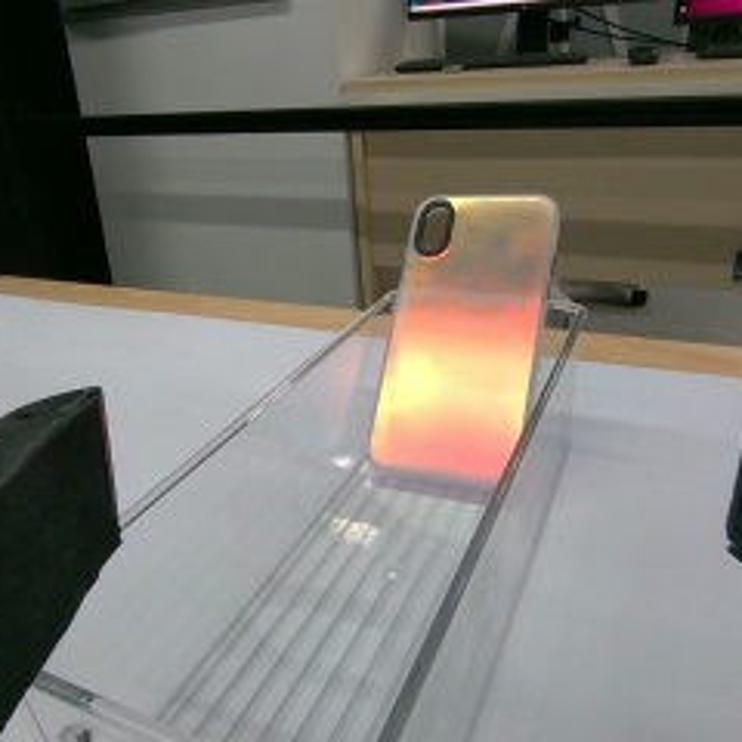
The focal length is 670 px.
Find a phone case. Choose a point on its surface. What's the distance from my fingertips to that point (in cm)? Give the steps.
Where the fingertips would meet: at (413, 409), depth ≈ 11.2 cm
Phone case: at (483, 242), depth ≈ 32.9 cm
Forward = object depth - fingertip depth = 32.9 - 11.2 = 21.7 cm
Right of the fingertips ≈ 5.2 cm
Down from the fingertips ≈ -6.9 cm
Distance = sqrt(forward^2 + right^2 + down^2) = sqrt(21.7^2 + 5.2^2 + (-6.9)^2) = 23.4 cm
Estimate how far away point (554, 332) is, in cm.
31.1
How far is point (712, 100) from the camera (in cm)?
94.1
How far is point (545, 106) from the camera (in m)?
1.039
